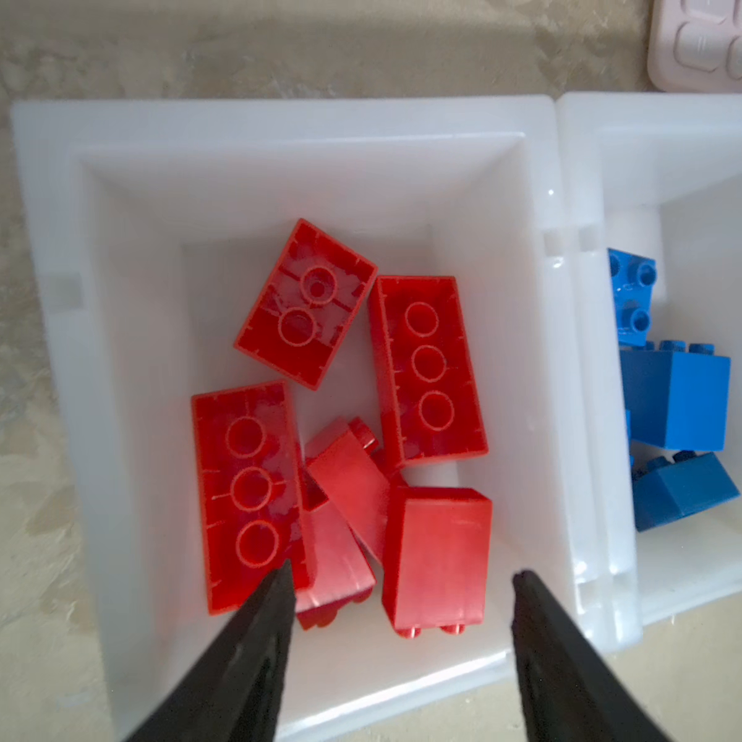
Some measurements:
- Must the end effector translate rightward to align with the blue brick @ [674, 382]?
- Yes
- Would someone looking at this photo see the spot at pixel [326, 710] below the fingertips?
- Yes
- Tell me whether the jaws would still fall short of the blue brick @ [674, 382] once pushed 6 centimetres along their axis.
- Yes
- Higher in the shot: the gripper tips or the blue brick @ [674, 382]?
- The blue brick @ [674, 382]
